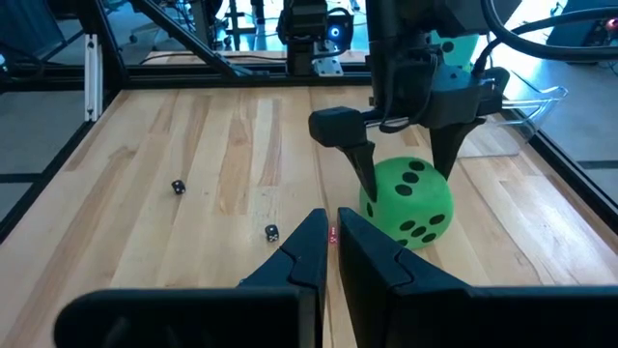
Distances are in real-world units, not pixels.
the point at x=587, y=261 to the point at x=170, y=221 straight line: 48.2 centimeters.
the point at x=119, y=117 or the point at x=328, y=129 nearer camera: The point at x=328, y=129.
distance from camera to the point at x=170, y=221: 38.1 centimeters.
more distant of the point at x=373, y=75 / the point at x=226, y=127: The point at x=226, y=127.
